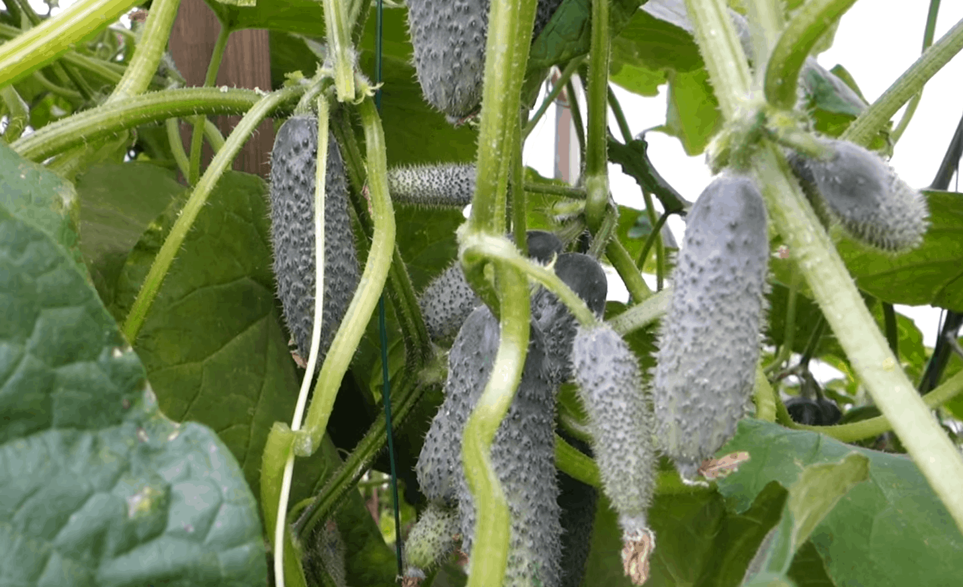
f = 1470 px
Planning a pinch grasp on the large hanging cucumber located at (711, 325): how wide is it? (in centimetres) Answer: About 3.0 centimetres
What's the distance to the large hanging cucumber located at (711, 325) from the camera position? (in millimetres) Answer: About 469 millimetres
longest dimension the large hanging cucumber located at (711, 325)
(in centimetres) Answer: About 9.8 centimetres
